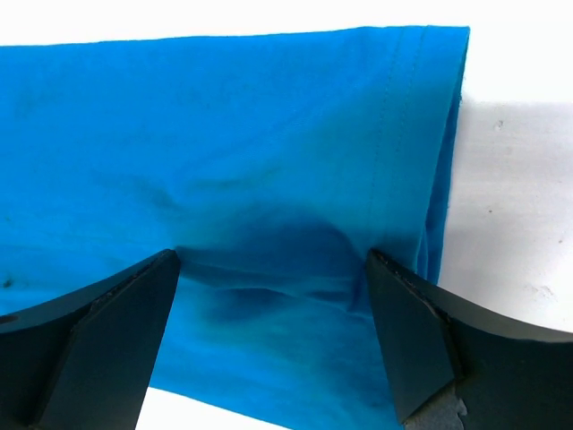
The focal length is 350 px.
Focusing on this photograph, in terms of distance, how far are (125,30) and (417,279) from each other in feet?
0.52

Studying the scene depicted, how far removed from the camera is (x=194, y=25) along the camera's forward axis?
0.471ft

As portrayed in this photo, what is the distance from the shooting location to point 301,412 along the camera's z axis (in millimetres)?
187

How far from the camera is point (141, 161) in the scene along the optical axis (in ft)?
0.53

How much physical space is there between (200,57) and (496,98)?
0.11 m

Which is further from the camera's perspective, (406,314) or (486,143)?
(486,143)

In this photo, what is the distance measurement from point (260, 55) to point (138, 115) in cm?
6.4

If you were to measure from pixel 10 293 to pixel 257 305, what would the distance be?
15.8cm

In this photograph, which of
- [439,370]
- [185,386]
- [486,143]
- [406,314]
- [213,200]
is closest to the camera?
[439,370]

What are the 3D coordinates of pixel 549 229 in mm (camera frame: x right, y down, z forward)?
(96, 3, 127)

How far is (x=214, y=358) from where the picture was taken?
0.632ft

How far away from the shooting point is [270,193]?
143 millimetres

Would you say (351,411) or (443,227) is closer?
(443,227)

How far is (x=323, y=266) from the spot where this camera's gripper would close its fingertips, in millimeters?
22

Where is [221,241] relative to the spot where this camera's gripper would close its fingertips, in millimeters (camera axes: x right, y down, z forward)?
(-22, -7, 6)

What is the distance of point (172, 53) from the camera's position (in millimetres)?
145

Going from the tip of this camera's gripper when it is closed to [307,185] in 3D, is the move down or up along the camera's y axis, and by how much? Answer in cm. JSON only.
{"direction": "up", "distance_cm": 3.0}

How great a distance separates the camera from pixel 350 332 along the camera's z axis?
0.16 meters

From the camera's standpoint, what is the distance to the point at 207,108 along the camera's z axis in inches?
5.76

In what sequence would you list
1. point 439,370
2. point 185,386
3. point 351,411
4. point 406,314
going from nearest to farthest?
1. point 439,370
2. point 406,314
3. point 351,411
4. point 185,386

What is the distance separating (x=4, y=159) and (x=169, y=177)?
0.10m

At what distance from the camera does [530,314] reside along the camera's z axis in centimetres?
13.9

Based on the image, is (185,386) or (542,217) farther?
(185,386)

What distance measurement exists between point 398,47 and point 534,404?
0.349 feet

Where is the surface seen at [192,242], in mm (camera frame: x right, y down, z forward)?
(-43, 10, 159)

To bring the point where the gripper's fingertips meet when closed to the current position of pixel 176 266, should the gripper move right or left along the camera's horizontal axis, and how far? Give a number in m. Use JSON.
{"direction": "left", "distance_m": 0.041}

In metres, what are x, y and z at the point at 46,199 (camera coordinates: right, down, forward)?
(-0.126, -0.011, 0.181)
